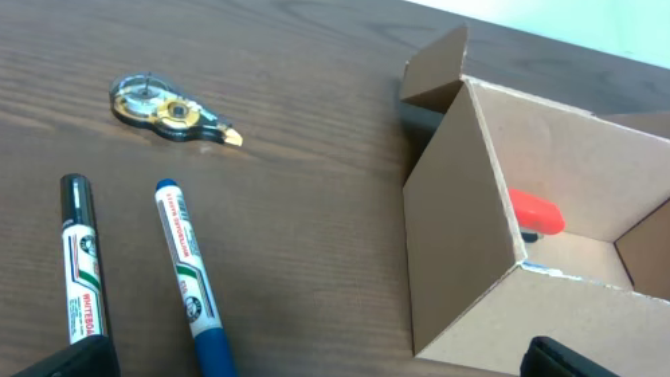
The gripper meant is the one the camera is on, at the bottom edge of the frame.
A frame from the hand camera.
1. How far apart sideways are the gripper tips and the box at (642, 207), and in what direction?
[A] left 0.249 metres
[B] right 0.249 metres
B
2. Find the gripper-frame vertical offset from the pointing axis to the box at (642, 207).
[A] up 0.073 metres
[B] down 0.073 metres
B
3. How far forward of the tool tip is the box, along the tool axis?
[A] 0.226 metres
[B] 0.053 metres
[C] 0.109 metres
A
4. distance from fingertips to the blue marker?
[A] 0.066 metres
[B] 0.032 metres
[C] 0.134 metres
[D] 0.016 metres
C
